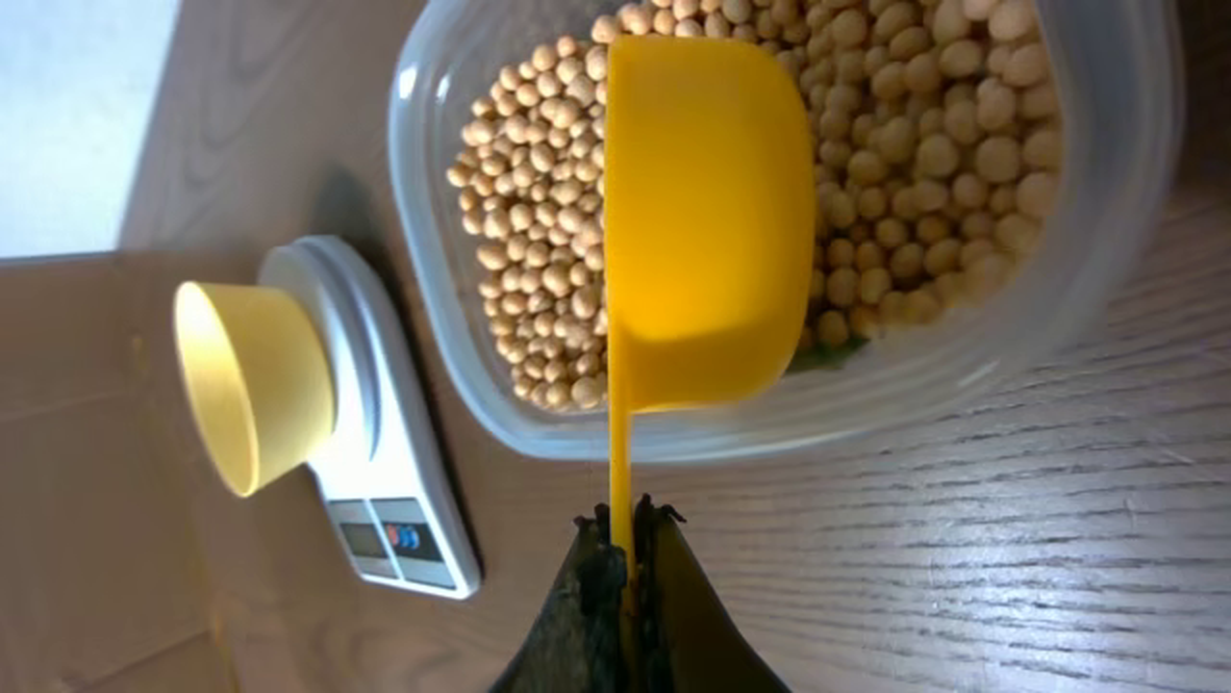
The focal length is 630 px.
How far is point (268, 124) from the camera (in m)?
0.43
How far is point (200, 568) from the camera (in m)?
0.95
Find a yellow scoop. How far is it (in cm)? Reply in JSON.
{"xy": [712, 199], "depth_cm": 9.2}
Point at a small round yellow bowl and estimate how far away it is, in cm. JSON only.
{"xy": [254, 366], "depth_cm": 29.9}
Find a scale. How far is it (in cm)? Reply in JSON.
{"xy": [381, 482], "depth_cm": 35.7}
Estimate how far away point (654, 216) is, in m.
0.09
